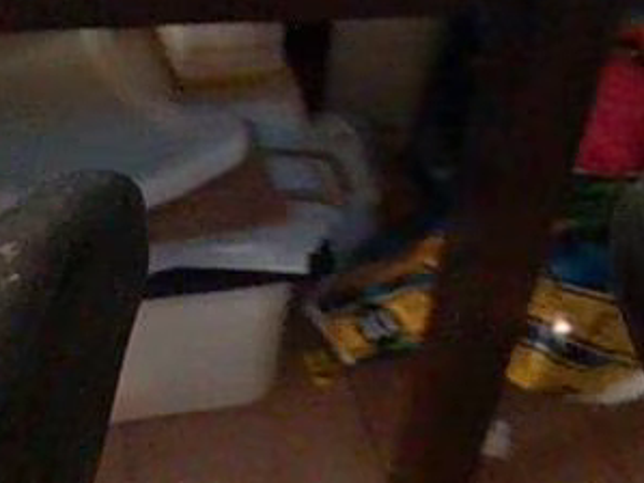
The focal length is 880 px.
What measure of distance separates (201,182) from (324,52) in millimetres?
280

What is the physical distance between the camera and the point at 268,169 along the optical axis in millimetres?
889

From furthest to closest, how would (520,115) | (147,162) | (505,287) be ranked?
1. (147,162)
2. (505,287)
3. (520,115)

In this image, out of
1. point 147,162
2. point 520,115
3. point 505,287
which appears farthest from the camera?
point 147,162

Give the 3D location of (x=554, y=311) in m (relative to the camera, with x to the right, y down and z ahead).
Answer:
(0.235, 0.070, 0.892)

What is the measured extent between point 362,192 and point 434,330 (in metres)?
0.223

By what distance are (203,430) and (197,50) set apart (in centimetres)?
39.9

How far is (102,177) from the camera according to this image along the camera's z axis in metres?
0.096

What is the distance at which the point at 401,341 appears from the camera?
968 millimetres

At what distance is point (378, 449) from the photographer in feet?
3.090

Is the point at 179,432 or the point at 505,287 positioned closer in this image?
the point at 505,287

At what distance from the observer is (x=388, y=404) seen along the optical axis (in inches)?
38.55

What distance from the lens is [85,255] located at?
82 millimetres

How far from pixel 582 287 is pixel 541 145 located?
1.248ft

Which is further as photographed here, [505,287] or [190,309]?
[190,309]

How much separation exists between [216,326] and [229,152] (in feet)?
0.560

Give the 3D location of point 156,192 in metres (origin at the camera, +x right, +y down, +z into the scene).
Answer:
(-0.153, -0.046, 0.813)

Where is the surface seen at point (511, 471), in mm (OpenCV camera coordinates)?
(201, 241, 945)

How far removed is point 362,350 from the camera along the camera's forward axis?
96.6cm

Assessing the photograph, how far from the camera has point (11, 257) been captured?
75 mm

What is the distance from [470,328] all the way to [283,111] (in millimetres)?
358

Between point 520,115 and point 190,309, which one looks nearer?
point 520,115

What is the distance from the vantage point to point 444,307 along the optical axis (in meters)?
0.722
